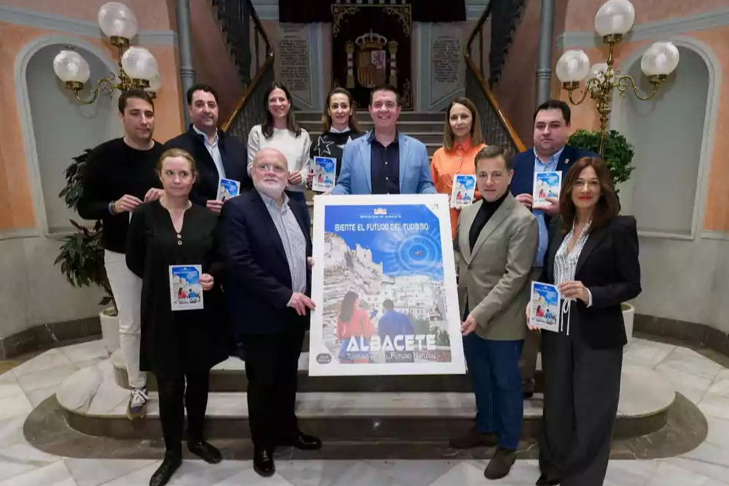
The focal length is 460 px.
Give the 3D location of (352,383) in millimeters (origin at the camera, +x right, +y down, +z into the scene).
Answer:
(-79, 939, 3070)

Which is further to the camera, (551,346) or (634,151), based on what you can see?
(634,151)

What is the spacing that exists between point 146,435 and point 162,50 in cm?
367

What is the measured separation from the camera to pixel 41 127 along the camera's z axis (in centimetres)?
484

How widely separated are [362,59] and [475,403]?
7857mm

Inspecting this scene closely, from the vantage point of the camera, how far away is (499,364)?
232 cm

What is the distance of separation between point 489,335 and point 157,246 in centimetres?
166

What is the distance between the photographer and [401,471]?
2498 millimetres

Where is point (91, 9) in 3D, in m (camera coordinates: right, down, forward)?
(-2.67, -2.28, 4.62)

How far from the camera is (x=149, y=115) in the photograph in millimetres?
2490

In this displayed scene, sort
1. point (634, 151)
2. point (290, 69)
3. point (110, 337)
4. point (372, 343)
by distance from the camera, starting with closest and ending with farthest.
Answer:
point (372, 343), point (110, 337), point (634, 151), point (290, 69)

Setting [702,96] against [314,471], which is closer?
[314,471]

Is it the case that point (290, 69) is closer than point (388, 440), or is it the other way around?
point (388, 440)

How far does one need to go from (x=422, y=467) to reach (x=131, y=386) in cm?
181

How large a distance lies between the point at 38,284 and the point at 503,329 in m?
4.55

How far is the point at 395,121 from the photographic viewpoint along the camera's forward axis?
105 inches

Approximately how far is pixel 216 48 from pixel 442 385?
491 cm

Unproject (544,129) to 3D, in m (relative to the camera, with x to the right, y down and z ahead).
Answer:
(0.94, -0.59, 2.45)

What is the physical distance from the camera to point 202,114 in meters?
2.64

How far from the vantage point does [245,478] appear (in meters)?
2.46

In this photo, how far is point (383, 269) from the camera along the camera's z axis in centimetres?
217

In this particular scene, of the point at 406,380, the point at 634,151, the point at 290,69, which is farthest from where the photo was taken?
the point at 290,69

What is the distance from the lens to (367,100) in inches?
371
